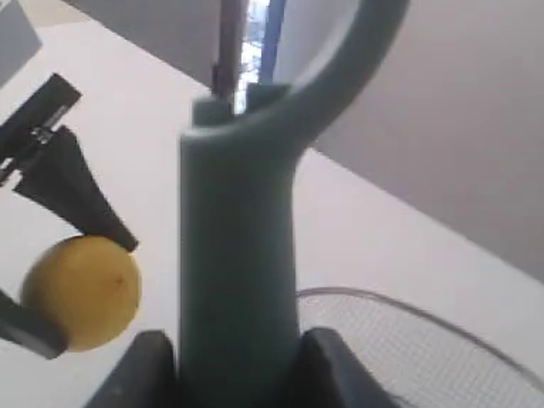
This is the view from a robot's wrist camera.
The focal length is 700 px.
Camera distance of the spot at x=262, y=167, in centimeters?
The depth is 10.2 centimeters.

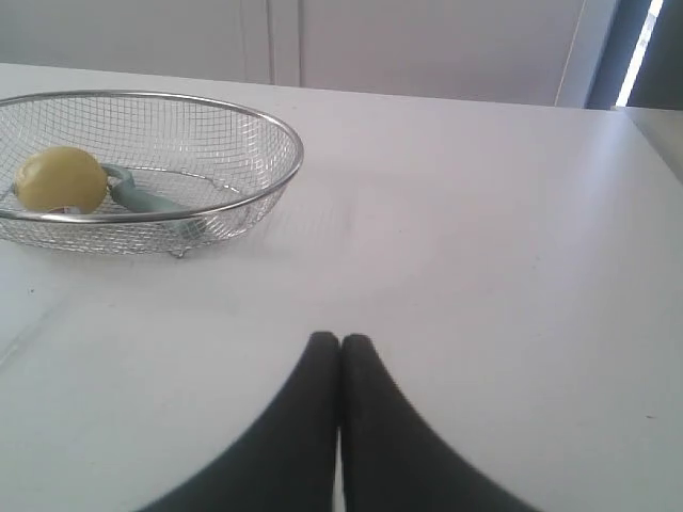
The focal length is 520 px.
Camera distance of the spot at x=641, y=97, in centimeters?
The depth is 77.8 centimeters.

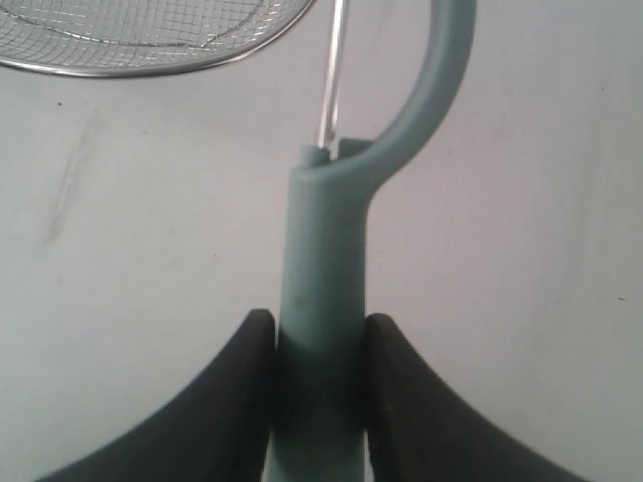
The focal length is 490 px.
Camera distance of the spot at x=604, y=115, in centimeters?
The depth is 34.9 centimeters.

